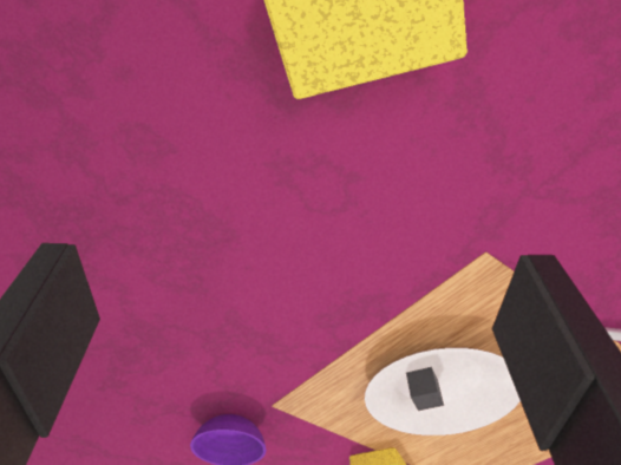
Q1. Is the sponge at 370,12 leftward or rightward of the gripper?
A1. right

Q2. Give me the side offset to the cube at 424,388, measured from the fingertips.
A2. 12.1 centimetres right

Q3. nearest to the jaws — the point at 461,188 or the point at 89,248?
A3. the point at 461,188

Q4. The cube at 424,388: how far in front of the fingers, along the direction the hand points?
A4. 19.4 centimetres

Q5. How far must the end effector move forward until its tips are level with the sponge at 370,12?
A5. 18.5 centimetres

